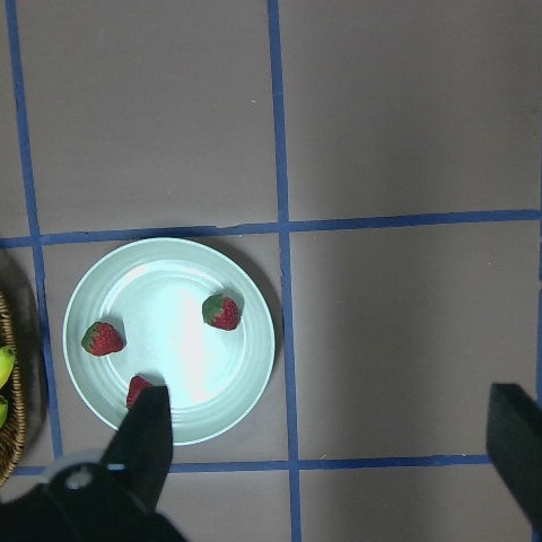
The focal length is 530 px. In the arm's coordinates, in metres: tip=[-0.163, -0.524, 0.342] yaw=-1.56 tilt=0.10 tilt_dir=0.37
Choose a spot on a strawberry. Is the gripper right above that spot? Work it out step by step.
Strawberry: at (102, 339)
Where the gripper would land: (324, 269)
Gap right in the picture ≈ -0.206 m
Gap up in the picture ≈ -0.061 m
Picture right, in the arm's axes = (cos(yaw), sin(yaw)) = (cos(-1.56), sin(-1.56)) = (0.011, -1.000)
Picture up, in the arm's axes = (-sin(yaw), cos(yaw)) = (1.000, 0.011)
Move = gap right × picture right + gap up × picture up = -0.206 × (0.011, -1.000) + (-0.061) × (1.000, 0.011) = (-0.063, 0.205) m
Target = tip + move = (-0.163, -0.524) + (-0.063, 0.205) = (-0.226, -0.319) m
Distance to move = √((-0.063)² + 0.205²) = 0.214 m
Lined up (within 0.02 m)? 0.214 ≥ 0.02, so no
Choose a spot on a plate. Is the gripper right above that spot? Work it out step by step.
Plate: at (149, 287)
Where the gripper would land: (324, 269)
Gap right in the picture ≈ -0.166 m
Gap up in the picture ≈ -0.015 m
Picture right, in the arm's axes = (cos(yaw), sin(yaw)) = (cos(-1.56), sin(-1.56)) = (0.011, -1.000)
Picture up, in the arm's axes = (-sin(yaw), cos(yaw)) = (1.000, 0.011)
Move = gap right × picture right + gap up × picture up = -0.166 × (0.011, -1.000) + (-0.015) × (1.000, 0.011) = (-0.017, 0.166) m
Target = tip + move = (-0.163, -0.524) + (-0.017, 0.166) = (-0.180, -0.358) m
Distance to move = √((-0.017)² + 0.166²) = 0.167 m
Lined up (within 0.02 m)? 0.167 ≥ 0.02, so no
